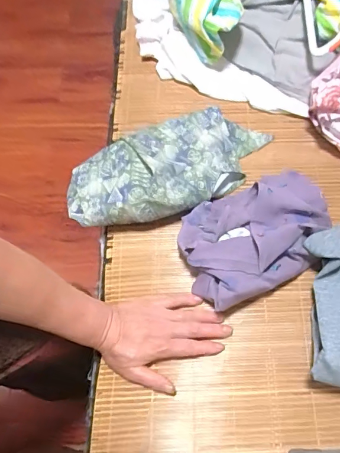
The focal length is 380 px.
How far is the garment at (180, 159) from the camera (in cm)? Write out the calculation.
Endpoints: (67, 204), (272, 136)
True size ≈ 31.6 cm
Apparent size = √((272 − 67)² + (204 − 136)²) = 216 px
Depth = focal length × true size ÷ apparent size = 380 × 31.6 ÷ 216 = 55.6 cm
